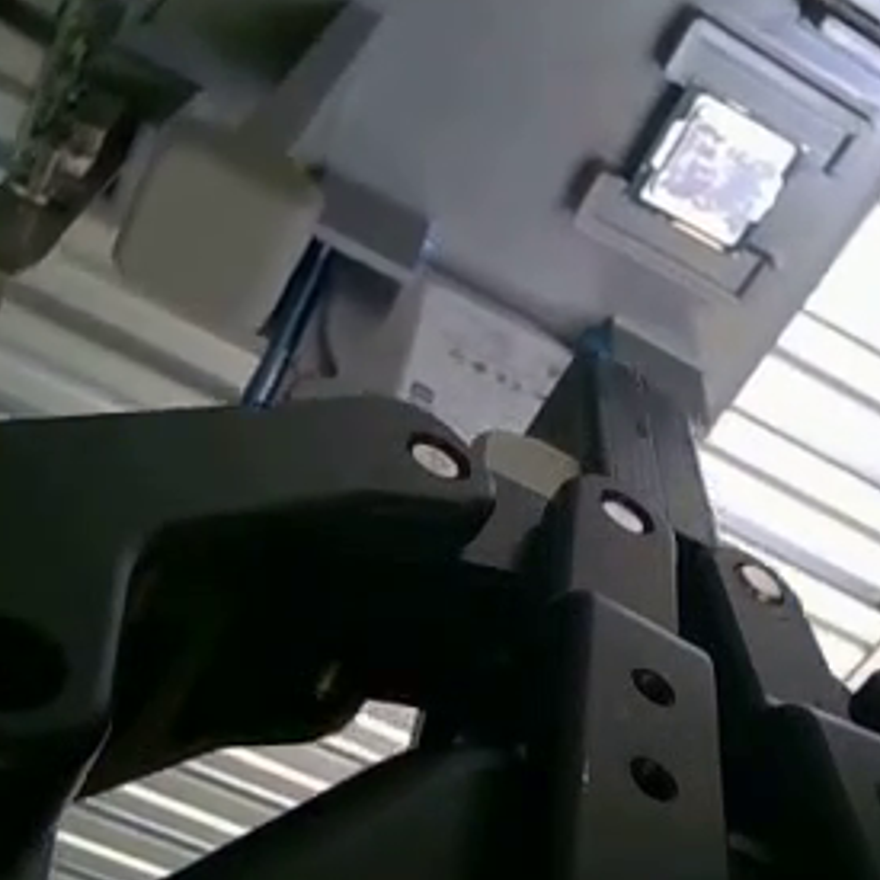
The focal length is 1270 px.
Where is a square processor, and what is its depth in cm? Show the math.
Position in the image: (718, 168)
Edges: (682, 228), (751, 117)
Size in the image = √((751 − 682)² + (228 − 117)²) = 131 px
Real size ≈ 3.5 cm
Distance from the camera = focal length × real size / size in the image = 1270 × 3.5 / 131 = 33.9 cm
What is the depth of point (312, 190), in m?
0.225
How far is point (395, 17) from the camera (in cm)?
32.9
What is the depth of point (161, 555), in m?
0.087
